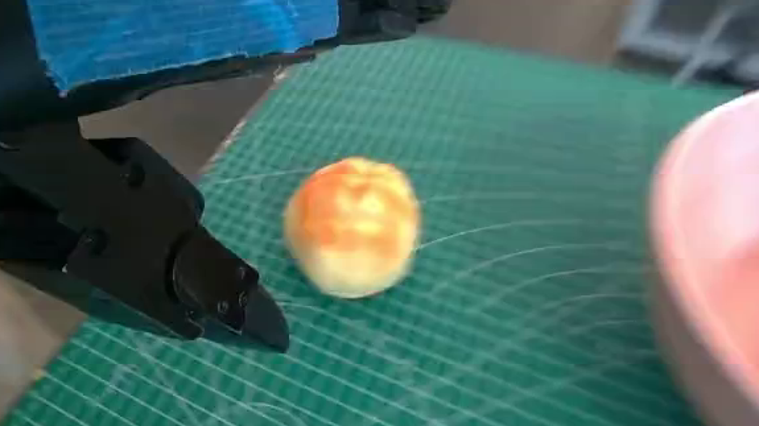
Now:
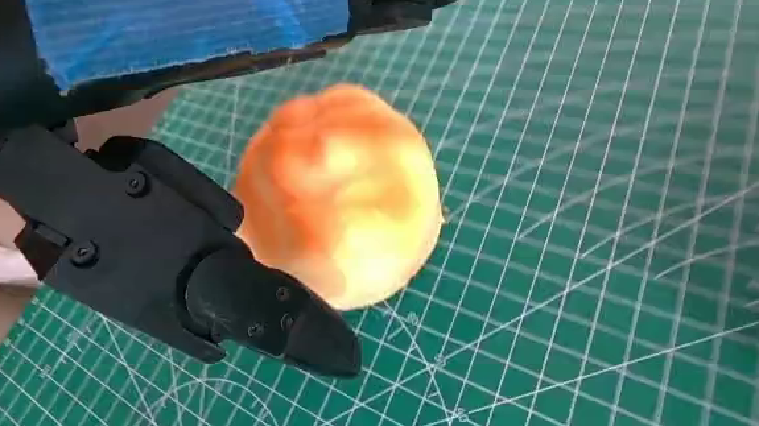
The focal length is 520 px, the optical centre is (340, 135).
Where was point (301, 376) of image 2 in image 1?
[329, 402]
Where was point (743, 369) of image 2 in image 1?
[601, 394]
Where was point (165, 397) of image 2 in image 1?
[216, 419]
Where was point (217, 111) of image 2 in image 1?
[240, 197]
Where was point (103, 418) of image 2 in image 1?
out of view
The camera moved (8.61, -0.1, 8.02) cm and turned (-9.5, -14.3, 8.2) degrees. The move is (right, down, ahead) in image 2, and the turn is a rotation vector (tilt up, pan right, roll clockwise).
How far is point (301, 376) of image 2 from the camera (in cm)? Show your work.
Same point in image 1: (329, 402)
Lens distortion: small
With the camera's turn undone = (329, 402) rotated by (9.5, 14.3, -8.2) degrees = (488, 297)
Disparity in x = 488 − 301 = 187 px
Pixels from centre = 488 − 340 = 148 px
Depth = (focal length × move right − pixels from centre × move ahead) ÷ disparity = (520 × 8.61 − 148 × 8.02) ÷ 187 = (4477.2 − 1186.96) ÷ 187 = 3290.24 ÷ 187 = 17.6 cm
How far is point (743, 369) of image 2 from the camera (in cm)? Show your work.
Same point in image 1: (601, 394)
Lens distortion: small
With the camera's turn undone = (601, 394) rotated by (9.5, 14.3, -8.2) degrees = (800, 277)
Disparity in y = 277 − 369 = -92 px
Pixels from centre = 277 − 135 = 142 px
Depth = (focal length × move down − pixels from centre × move ahead) ÷ disparity = (520 × (-0.1) − 142 × 8.02) ÷ (-92) = (-52 − 1138.84) ÷ (-92) = -1190.84 ÷ (-92) = 12.9 cm
